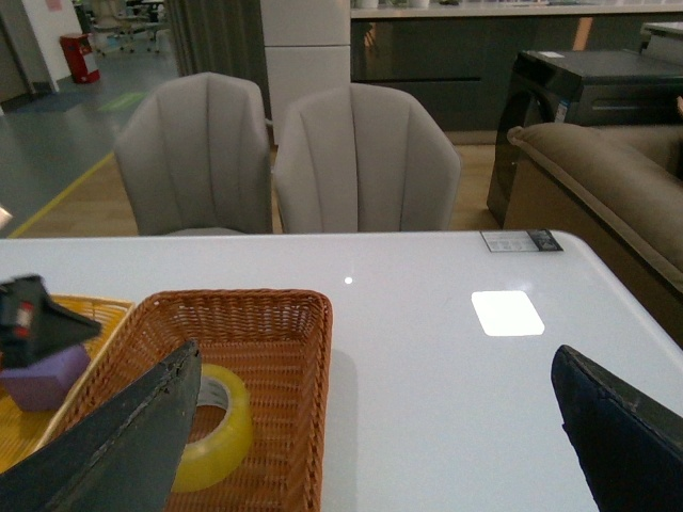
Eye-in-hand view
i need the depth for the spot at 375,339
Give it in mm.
Roughly 577 mm.
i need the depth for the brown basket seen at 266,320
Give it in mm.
Roughly 538 mm.
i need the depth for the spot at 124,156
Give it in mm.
Roughly 1185 mm.
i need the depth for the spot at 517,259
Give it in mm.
Roughly 766 mm.
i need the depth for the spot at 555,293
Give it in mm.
Roughly 686 mm.
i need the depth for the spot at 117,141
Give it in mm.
Roughly 1177 mm.
